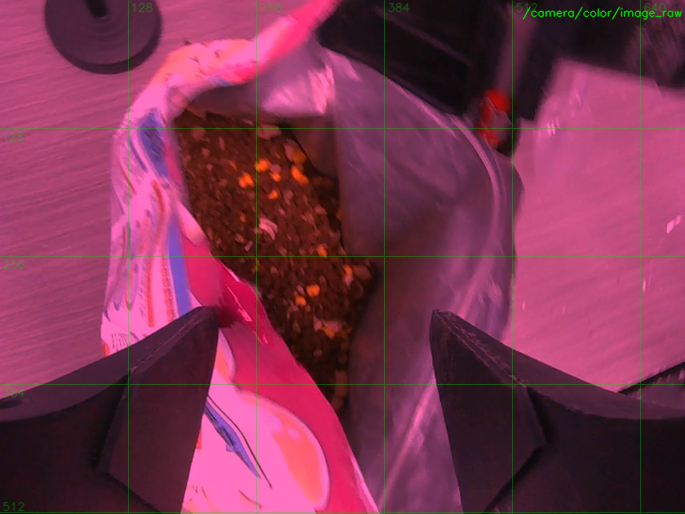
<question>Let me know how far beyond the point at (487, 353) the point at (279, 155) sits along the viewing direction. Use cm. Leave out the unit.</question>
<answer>25.2</answer>
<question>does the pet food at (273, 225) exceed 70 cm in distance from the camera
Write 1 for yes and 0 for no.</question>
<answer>0</answer>
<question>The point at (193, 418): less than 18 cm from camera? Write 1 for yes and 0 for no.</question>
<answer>1</answer>
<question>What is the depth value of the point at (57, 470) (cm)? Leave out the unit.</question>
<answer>6.2</answer>
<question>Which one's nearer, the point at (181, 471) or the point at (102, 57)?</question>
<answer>point at (181, 471)</answer>
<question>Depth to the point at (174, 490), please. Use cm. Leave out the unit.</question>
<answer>10.8</answer>
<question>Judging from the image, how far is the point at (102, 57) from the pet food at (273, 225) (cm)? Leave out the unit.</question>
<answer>27.2</answer>
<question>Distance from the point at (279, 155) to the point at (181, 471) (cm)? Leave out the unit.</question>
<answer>27.5</answer>
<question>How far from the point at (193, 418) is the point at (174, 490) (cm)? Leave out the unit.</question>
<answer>1.8</answer>
